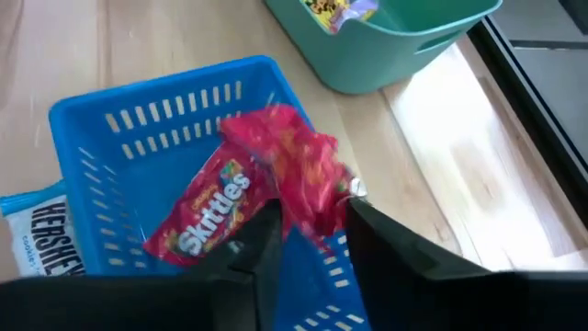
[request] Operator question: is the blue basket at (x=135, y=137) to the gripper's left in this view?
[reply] Yep.
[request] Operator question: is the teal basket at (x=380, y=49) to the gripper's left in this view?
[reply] Nope.
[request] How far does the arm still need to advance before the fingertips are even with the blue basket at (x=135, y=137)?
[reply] 6.5 cm.
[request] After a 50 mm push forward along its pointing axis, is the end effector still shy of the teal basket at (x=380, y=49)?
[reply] Yep.
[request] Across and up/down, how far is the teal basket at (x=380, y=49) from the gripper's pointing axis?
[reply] Right by 4.5 cm and up by 5.7 cm.
